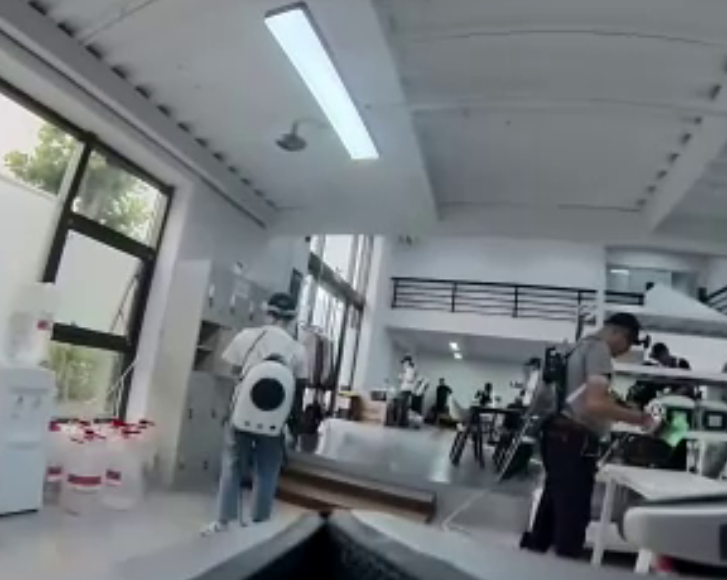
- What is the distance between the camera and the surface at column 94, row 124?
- Close to 90.6 in.
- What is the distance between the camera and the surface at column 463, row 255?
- Close to 193.1 in.
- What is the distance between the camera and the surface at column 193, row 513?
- Close to 84.4 in.
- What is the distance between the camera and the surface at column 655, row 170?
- Close to 101.4 in.
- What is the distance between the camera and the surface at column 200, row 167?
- Close to 122.9 in.
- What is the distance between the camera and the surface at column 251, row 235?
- Close to 158.7 in.
